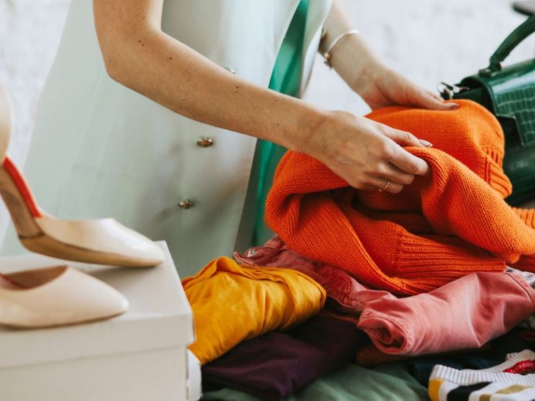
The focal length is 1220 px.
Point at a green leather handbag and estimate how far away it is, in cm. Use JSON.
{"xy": [531, 108], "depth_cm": 192.5}
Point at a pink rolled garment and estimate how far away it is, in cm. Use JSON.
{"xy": [449, 315], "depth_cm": 138.6}
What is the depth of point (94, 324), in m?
1.156
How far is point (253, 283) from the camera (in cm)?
136.3
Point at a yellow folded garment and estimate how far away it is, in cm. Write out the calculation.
Pixel: (246, 304)
Endpoints: (194, 315), (321, 287)
Apparent span = sqrt((321 - 194)^2 + (315 - 287)^2) = 130 px
Actual span ≈ 14.5 cm
Depth = focal length * actual span / apparent span = 1220 * 14.5 / 130 = 136.1 cm
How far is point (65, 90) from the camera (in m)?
1.810
